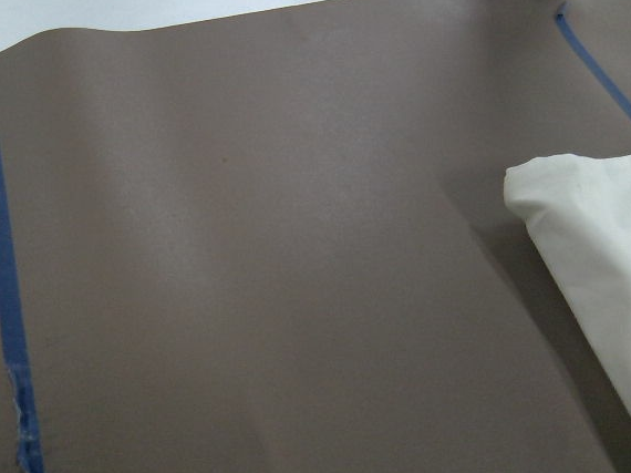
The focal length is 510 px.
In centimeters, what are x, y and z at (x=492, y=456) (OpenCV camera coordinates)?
(7.9, 9.9, 23.5)

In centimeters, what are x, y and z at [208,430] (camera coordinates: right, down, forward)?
(-4.7, 8.4, 22.4)

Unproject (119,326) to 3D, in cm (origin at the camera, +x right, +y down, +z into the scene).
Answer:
(-9.2, 4.2, 24.0)

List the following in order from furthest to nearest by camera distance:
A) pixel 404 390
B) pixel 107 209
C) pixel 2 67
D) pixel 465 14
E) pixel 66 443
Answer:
pixel 465 14
pixel 2 67
pixel 107 209
pixel 404 390
pixel 66 443

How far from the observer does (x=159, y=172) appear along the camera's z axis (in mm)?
284

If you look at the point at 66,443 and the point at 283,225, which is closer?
the point at 66,443

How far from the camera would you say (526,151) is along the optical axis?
32.8 cm

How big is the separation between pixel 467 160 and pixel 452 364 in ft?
0.426

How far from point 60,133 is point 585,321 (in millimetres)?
300

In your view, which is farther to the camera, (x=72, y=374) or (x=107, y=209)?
(x=107, y=209)

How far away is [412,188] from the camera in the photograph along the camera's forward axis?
0.988ft

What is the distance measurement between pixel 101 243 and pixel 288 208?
0.324 feet

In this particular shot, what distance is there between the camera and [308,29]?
0.355 m

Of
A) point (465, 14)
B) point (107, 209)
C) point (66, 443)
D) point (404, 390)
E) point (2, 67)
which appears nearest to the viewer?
point (66, 443)

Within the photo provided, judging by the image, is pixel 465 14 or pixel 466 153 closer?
pixel 466 153

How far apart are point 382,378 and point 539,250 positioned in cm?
11.1

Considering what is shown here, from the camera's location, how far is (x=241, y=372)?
238mm

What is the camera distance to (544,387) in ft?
0.834

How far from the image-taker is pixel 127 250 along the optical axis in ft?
0.849

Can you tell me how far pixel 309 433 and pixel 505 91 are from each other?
0.847 ft

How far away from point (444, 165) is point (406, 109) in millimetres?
47

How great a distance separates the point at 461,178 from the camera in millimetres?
310

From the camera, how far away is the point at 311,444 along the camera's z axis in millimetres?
227
